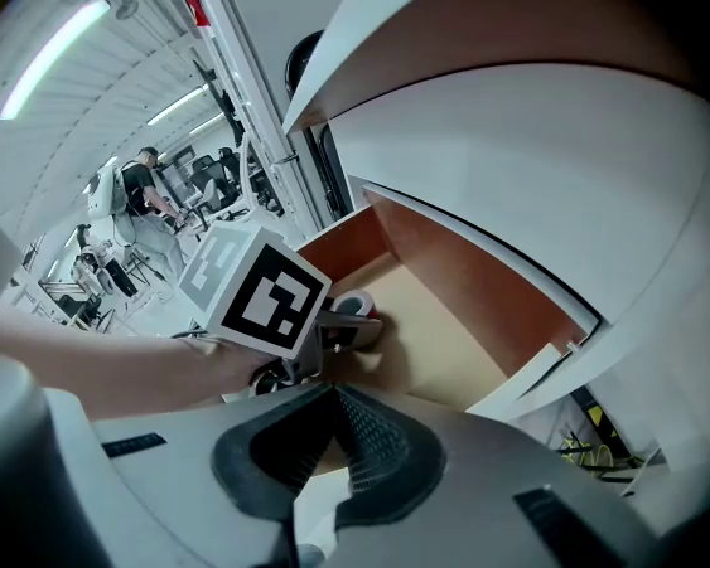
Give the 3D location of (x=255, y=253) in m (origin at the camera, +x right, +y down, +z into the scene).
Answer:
(-0.051, -0.016, 0.091)

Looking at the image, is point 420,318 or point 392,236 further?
point 392,236

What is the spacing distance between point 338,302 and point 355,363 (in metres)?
0.084

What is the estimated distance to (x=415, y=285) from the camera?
0.922ft

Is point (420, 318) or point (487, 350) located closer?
point (487, 350)

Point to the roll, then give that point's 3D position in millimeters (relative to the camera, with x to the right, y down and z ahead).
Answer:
(352, 306), at (-3, 31, 258)

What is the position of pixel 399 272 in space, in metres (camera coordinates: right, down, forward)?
(0.072, -0.019, 0.308)

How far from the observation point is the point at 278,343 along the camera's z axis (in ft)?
0.356

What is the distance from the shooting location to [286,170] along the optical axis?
1.505 ft

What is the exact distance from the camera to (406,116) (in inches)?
3.81

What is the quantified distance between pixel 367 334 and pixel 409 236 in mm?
127

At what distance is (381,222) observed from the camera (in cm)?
28.9

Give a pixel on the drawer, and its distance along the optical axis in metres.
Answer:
(440, 304), 0.246 metres

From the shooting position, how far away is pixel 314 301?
0.126 m

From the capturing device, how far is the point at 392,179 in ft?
0.515

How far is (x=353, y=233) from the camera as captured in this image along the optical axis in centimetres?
30.2

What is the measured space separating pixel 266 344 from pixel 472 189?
143mm

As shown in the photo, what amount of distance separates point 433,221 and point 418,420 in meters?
0.150

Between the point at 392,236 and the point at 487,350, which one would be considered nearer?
the point at 487,350
